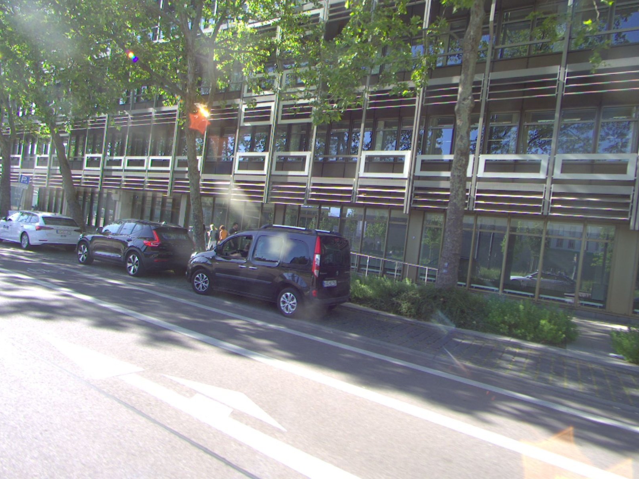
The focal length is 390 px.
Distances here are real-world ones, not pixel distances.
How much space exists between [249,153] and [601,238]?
16015 millimetres

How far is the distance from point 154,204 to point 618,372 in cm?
3130

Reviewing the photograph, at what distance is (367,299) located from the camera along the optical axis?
10527mm

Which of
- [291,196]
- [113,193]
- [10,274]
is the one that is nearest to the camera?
[10,274]

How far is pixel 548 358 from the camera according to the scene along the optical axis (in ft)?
24.0

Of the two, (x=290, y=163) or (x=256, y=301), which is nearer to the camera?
(x=256, y=301)

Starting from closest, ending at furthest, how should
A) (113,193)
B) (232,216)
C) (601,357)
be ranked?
(601,357) → (232,216) → (113,193)

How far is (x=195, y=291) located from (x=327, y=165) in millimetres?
11533

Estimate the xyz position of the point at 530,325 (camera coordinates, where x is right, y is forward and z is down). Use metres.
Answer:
(4.57, 8.43, 1.79)

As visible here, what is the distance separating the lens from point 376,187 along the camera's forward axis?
715 inches

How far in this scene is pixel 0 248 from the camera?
50.5ft

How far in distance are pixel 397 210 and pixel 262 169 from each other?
818 cm

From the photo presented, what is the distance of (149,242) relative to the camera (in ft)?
37.0

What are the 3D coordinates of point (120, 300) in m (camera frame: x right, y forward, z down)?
(-3.98, 7.91, 1.17)

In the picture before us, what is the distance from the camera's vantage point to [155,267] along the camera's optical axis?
11.3 meters

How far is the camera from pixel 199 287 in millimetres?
9884

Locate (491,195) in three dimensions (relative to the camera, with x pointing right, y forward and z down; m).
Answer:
(6.38, 14.52, -1.56)

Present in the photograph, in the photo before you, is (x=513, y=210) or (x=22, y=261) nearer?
(x=22, y=261)

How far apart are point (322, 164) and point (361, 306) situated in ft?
35.7

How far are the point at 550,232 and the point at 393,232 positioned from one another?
12.2 meters

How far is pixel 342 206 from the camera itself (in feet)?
62.8

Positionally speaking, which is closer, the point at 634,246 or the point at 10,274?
the point at 10,274

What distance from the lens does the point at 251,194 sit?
68.4ft
